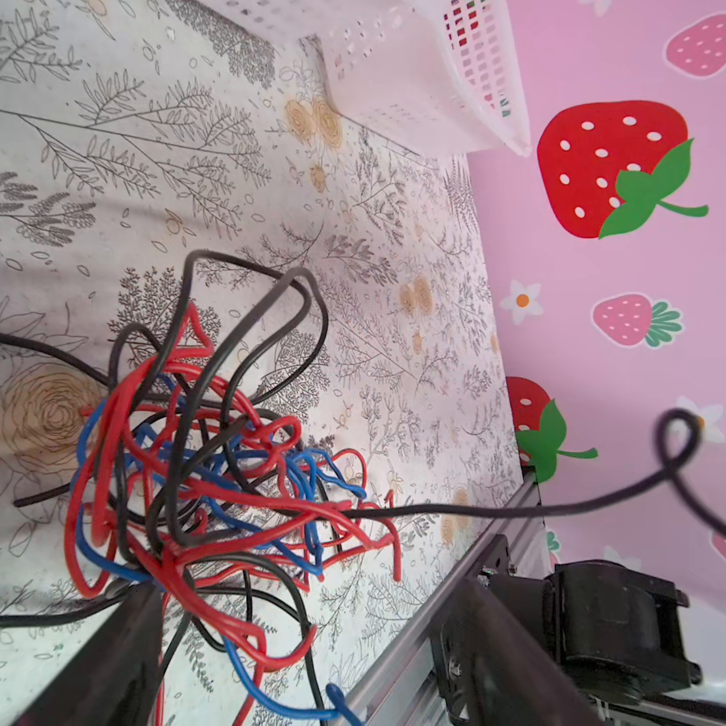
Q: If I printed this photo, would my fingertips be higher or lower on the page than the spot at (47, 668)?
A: higher
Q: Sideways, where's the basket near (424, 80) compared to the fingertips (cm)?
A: right by 7.8 centimetres
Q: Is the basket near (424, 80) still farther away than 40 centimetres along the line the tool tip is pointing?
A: no
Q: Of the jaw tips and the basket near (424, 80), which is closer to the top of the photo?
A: the basket near (424, 80)
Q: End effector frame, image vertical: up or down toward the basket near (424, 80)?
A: up
